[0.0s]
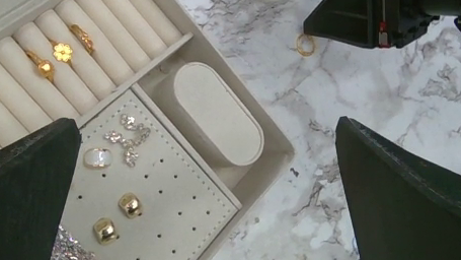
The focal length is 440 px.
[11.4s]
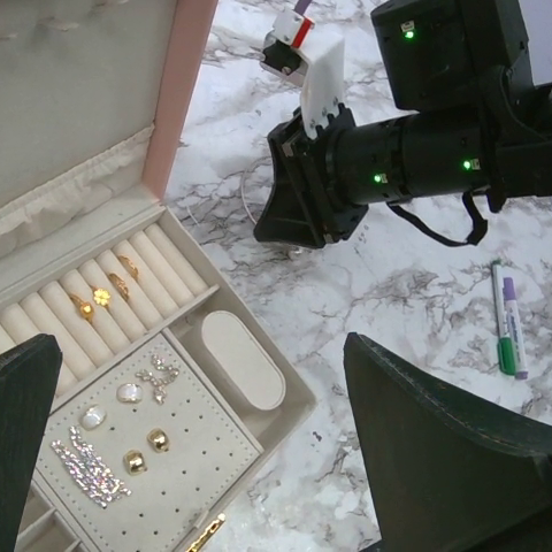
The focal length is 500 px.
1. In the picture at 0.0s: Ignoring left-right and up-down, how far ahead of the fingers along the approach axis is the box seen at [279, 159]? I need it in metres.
0.054 m
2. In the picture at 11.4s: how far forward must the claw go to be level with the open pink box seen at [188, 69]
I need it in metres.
0.165 m
